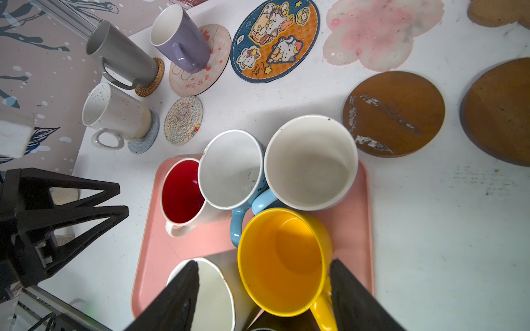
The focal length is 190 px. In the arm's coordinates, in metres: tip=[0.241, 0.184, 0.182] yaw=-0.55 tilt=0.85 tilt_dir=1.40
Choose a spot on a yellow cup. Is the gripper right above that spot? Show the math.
Yellow cup: at (286, 252)
Spot straight below the gripper: (314, 244)
Error right in the image ≈ -0.037 m
Error up in the image ≈ -0.011 m
Image right, in the arm's axes = (cos(yaw), sin(yaw)) = (cos(-0.55), sin(-0.55)) = (0.853, -0.523)
Image up, in the arm's axes = (-sin(yaw), cos(yaw)) = (0.523, 0.853)
Move = error right × image right + error up × image up = -0.037 × (0.853, -0.523) + (-0.011) × (0.523, 0.853) = (-0.037, 0.010) m
Target = tip + move = (0.241, 0.184) + (-0.037, 0.010) = (0.204, 0.194) m
Distance to move = √((-0.037)² + 0.010²) = 0.038 m
Lined up (within 0.02 m)? 0.038 ≥ 0.02, so no
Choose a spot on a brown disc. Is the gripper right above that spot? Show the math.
Brown disc: at (394, 107)
Spot straight below the gripper: (314, 244)
Error right in the image ≈ 0.114 m
Error up in the image ≈ 0.155 m
Image right, in the arm's axes = (cos(yaw), sin(yaw)) = (cos(-0.55), sin(-0.55)) = (0.853, -0.523)
Image up, in the arm's axes = (-sin(yaw), cos(yaw)) = (0.523, 0.853)
Move = error right × image right + error up × image up = 0.114 × (0.853, -0.523) + 0.155 × (0.523, 0.853) = (0.178, 0.073) m
Target = tip + move = (0.241, 0.184) + (0.178, 0.073) = (0.419, 0.257) m
Distance to move = √(0.178² + 0.073²) = 0.192 m
Lined up (within 0.02 m)? 0.192 ≥ 0.02, so no
